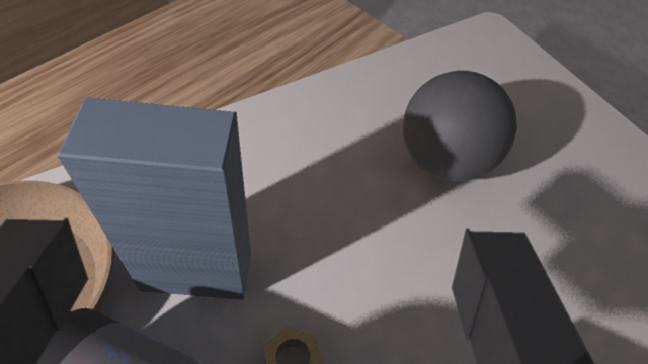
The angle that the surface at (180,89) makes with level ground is 0°.
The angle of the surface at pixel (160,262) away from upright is 0°.
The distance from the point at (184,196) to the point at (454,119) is 15 cm.
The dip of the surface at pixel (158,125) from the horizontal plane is 0°.
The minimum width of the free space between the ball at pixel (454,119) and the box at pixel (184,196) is 11 cm.
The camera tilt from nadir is 35°.
